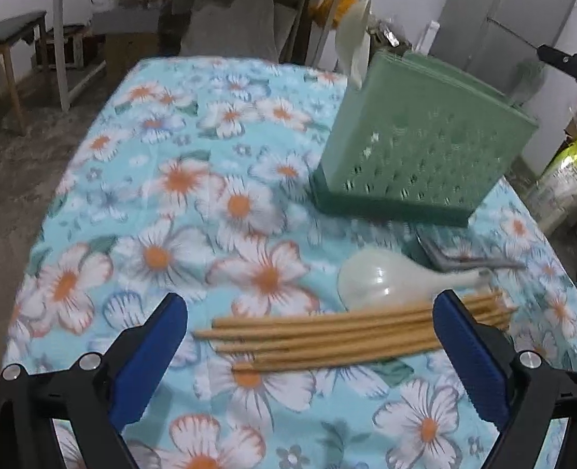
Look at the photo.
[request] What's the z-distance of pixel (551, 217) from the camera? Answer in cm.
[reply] About 110.6 centimeters
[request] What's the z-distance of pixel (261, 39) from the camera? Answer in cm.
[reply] About 129.9 centimeters
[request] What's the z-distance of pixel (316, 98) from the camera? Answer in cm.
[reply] About 38.7 centimeters
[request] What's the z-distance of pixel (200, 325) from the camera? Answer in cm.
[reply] About 18.1 centimeters
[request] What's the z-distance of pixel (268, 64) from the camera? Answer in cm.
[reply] About 41.8 centimeters
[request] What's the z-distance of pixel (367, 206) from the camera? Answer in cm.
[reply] About 27.0 centimeters
